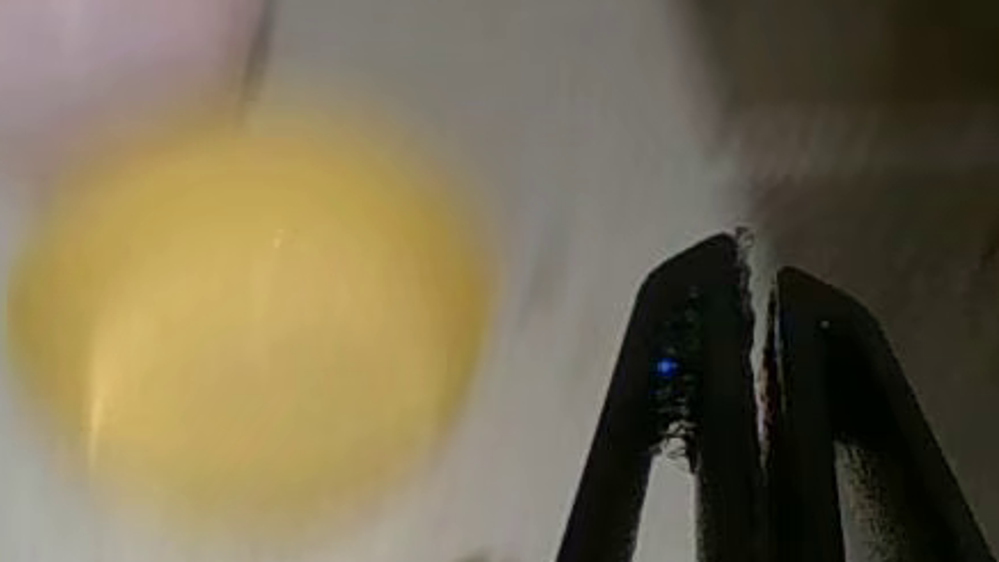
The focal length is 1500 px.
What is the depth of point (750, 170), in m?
0.47
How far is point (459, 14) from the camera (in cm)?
49.1
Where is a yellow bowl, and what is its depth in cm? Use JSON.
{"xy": [253, 278], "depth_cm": 41.3}
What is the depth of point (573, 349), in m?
0.42
